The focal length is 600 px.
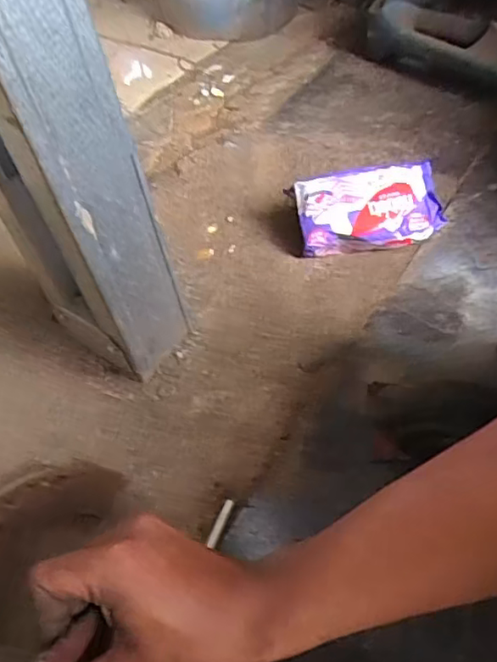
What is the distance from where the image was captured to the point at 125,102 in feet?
2.93

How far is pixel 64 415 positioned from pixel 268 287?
0.25 m

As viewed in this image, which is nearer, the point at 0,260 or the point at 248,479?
the point at 248,479

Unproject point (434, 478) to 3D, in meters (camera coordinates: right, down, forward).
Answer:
(0.099, 0.079, 0.311)

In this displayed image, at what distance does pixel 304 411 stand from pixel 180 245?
0.870 feet

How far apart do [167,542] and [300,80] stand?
753 millimetres

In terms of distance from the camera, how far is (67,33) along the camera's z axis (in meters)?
0.37

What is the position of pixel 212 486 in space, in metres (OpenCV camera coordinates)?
(-0.031, 0.136, 0.531)

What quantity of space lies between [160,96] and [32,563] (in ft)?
2.18

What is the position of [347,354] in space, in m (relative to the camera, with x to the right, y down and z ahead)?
(0.100, 0.024, 0.594)

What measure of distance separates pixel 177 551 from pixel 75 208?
0.795 feet

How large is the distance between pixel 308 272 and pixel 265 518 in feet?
0.93

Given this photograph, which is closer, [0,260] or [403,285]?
[403,285]

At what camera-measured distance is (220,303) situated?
653 millimetres

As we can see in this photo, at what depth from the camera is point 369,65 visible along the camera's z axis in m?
0.89

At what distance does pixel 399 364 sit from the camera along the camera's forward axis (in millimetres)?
578

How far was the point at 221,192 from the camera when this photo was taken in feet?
2.49

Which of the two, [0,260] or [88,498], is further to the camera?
[0,260]

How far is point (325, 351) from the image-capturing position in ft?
1.97

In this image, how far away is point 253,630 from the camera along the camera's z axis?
31.5cm

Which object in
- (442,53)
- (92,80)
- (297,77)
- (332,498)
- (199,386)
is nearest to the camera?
(92,80)

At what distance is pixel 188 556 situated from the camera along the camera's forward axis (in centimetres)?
33.6

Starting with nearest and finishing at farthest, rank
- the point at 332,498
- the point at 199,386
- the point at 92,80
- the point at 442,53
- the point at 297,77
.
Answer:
the point at 92,80 < the point at 332,498 < the point at 199,386 < the point at 442,53 < the point at 297,77
